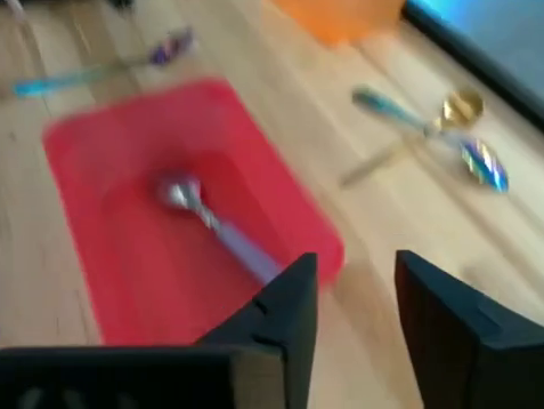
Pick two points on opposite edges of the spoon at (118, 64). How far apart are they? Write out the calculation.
Actual size ~ 17.1 cm
Opposite edges: (19, 96), (193, 41)
Apparent size = sqrt((193 - 19)**2 + (96 - 41)**2) = 182 px
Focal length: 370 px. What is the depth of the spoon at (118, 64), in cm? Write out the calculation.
Distance = focal length * actual size / apparent size = 370 * 17.1 / 182 = 34.8 cm
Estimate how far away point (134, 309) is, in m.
0.239
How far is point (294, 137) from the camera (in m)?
0.343
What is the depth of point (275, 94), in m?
0.375
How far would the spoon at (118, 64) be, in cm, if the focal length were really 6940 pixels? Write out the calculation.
Distance = focal length * actual size / apparent size = 6940 * 17.1 / 182 = 652.1 cm
